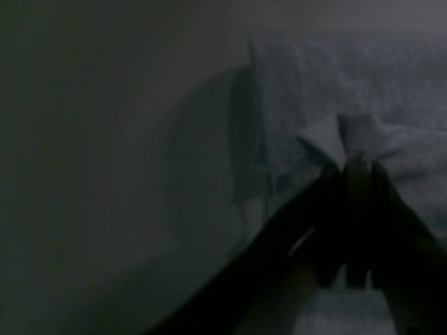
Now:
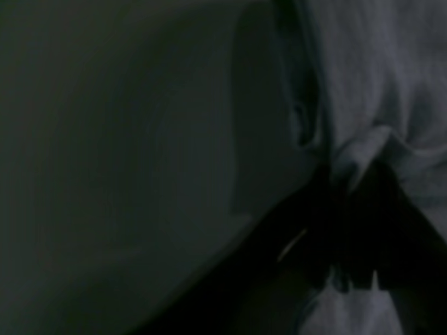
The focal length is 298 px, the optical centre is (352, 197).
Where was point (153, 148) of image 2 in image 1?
[171, 186]
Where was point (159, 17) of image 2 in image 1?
[165, 104]
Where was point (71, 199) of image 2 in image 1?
[125, 225]
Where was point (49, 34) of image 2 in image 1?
[105, 128]
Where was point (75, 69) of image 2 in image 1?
[121, 145]
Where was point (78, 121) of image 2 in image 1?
[125, 176]
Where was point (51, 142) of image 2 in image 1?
[111, 191]
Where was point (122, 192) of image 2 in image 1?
[154, 217]
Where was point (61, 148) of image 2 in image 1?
[117, 194]
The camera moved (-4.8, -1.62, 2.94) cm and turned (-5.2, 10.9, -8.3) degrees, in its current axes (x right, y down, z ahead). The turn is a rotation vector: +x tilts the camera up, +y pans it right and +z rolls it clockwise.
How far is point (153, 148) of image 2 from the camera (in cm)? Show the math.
In image 1: (171, 186)
Lens distortion: small
Without the rotation = (171, 186) rotated by (5.2, -10.9, 8.3) degrees = (86, 120)
Disparity in x = 86 - 153 = -67 px
Pixels from centre = 86 - 352 = -266 px
Depth = (focal length * move right - pixels from centre * move ahead) / disparity = (298 * (-4.8) - (-266) * 2.94) / (-67) = (-1430.4 - (-782.04)) / (-67) = -648.36 / (-67) = 9.7 cm
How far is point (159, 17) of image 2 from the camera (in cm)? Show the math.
In image 1: (165, 104)
Lens distortion: small
Without the rotation = (165, 104) rotated by (5.2, -10.9, 8.3) degrees = (86, 20)
Disparity in x = 86 - 159 = -73 px
Pixels from centre = 86 - 352 = -266 px
Depth = (focal length * move right - pixels from centre * move ahead) / disparity = (298 * (-4.8) - (-266) * 2.94) / (-73) = (-1430.4 - (-782.04)) / (-73) = -648.36 / (-73) = 8.9 cm
